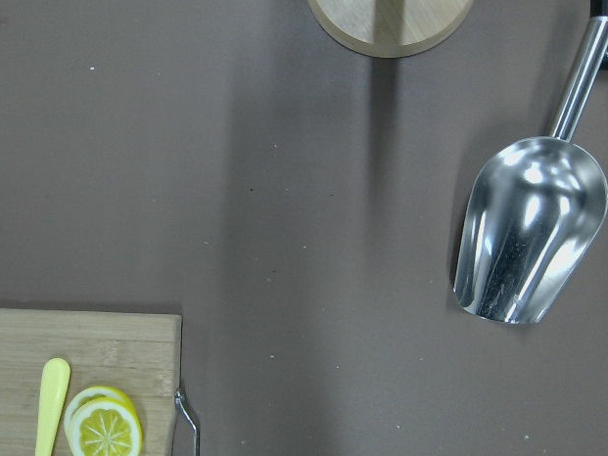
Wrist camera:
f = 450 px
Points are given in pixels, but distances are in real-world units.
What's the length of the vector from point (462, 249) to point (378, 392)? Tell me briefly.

approx 0.137 metres

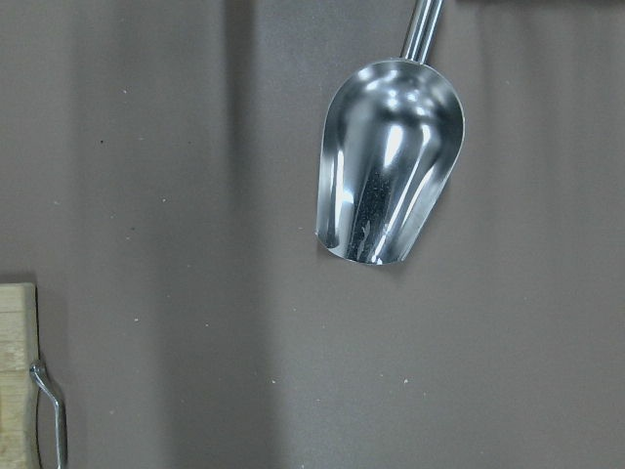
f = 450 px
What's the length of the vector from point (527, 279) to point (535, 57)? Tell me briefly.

approx 0.174 metres

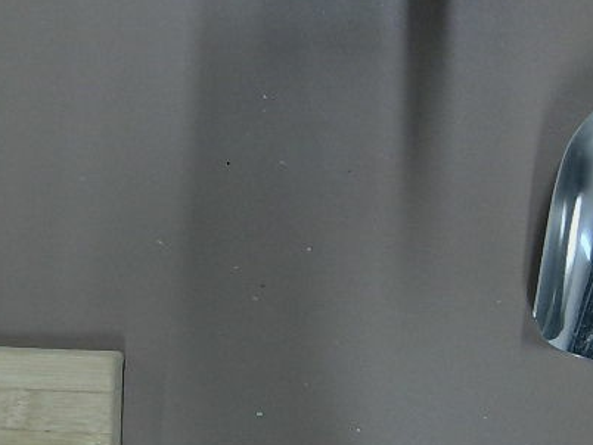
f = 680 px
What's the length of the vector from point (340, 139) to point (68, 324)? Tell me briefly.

approx 0.189 metres

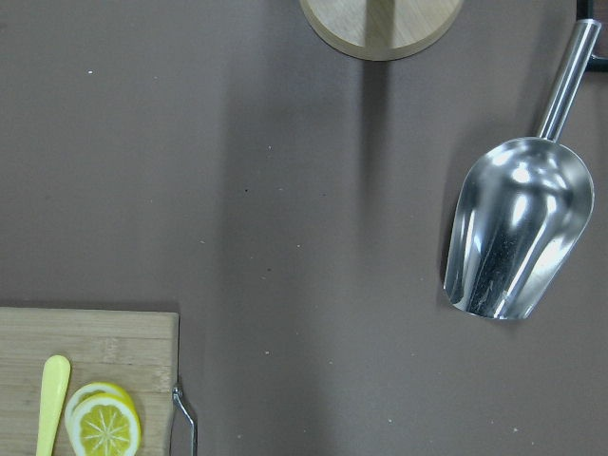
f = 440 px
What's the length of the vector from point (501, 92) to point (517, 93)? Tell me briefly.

approx 0.014 metres

